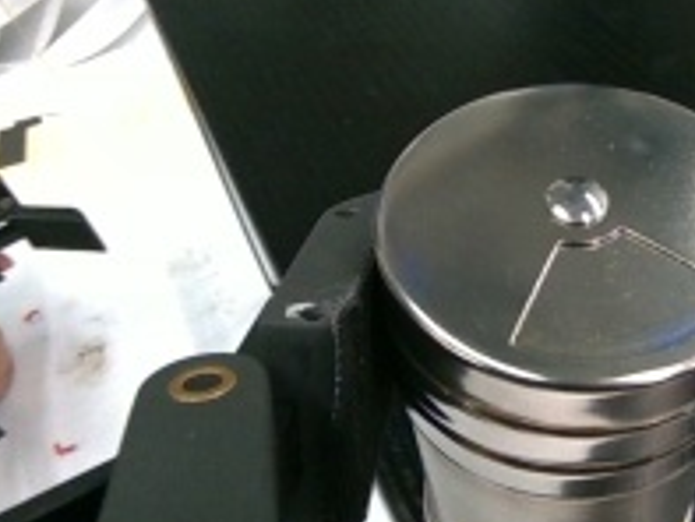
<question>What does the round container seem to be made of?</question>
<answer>It seems to be made of shiny metal.</answer>
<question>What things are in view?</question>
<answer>A round container with a lid, black gripper parts, a dark panel and a white surface with some marks are in view.</answer>
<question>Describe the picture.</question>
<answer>A close-up view shows a shiny silver cylindrical container beside black gripper parts, with a dark panel and a marked white surface behind them.</answer>
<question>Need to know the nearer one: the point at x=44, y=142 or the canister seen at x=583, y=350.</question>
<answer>the canister seen at x=583, y=350</answer>
